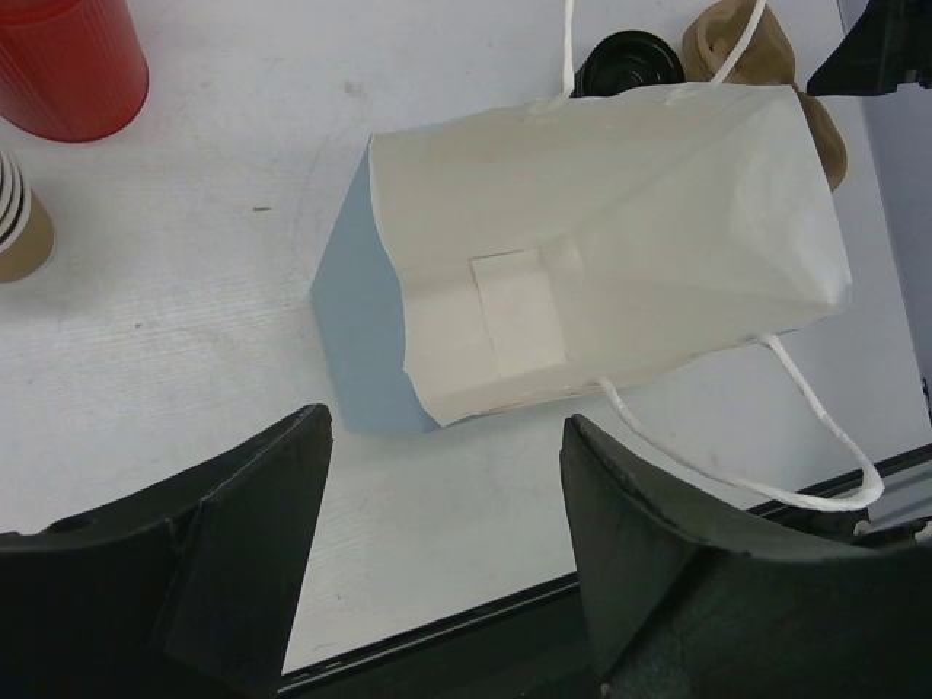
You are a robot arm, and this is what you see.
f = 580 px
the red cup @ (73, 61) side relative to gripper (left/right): left
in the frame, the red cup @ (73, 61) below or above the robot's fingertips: above
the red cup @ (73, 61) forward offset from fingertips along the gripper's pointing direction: 0.250 meters
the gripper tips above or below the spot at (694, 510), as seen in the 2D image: above
